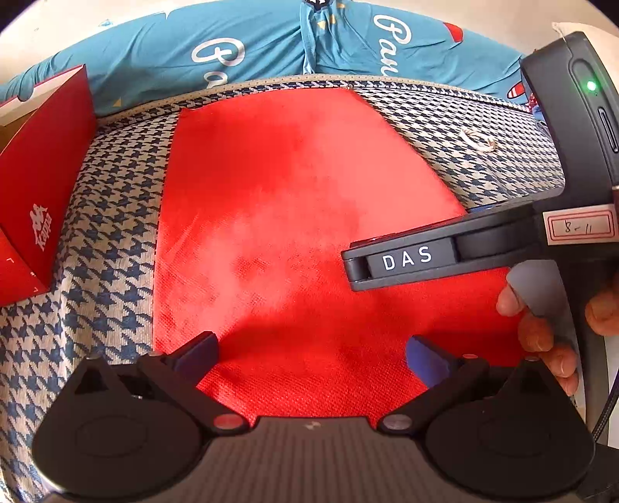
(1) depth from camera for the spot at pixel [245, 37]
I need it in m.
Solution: 0.335 m
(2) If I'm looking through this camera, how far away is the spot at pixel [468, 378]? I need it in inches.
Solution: 2.9 in
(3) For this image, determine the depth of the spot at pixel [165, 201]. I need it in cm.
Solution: 21.2 cm
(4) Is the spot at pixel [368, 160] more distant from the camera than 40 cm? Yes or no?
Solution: no
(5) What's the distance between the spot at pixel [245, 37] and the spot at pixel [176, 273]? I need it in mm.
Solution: 401 mm
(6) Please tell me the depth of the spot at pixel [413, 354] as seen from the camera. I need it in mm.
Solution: 135 mm
